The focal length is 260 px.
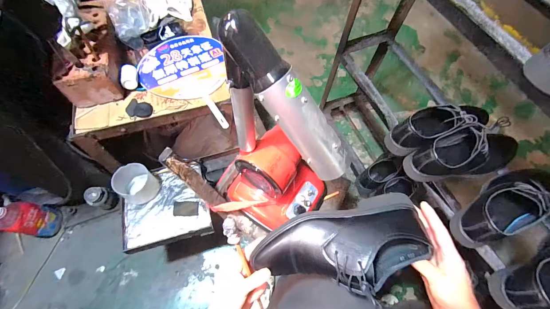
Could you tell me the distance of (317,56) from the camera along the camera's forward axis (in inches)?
53.52

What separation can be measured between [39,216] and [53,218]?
0.051 m

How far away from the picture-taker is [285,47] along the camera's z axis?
4.298 feet

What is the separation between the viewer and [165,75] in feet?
2.043

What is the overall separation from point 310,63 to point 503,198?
0.955 metres

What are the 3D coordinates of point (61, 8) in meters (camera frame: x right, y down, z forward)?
(-0.387, -0.266, 0.463)

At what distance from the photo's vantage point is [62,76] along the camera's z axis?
525 mm

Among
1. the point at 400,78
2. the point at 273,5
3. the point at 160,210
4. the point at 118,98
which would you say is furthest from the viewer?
the point at 273,5

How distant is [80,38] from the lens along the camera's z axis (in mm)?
536

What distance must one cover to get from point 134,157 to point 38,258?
429mm

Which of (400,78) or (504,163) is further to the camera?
(400,78)

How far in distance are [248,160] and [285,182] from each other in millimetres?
90

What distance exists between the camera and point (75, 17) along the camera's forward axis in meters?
0.490

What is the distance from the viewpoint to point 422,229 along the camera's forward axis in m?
0.366

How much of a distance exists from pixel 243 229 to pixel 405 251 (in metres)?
0.389

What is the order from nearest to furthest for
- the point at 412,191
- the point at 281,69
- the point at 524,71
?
the point at 281,69
the point at 524,71
the point at 412,191

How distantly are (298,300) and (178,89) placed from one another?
53.3cm

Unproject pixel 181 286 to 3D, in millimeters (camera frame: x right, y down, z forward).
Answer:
(-307, 434, 836)

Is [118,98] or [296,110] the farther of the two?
[118,98]

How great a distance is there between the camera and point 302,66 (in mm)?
1290

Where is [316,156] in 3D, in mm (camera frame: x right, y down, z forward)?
(58, 3, 360)

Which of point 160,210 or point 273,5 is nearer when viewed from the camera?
point 160,210

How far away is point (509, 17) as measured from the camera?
1.597 meters
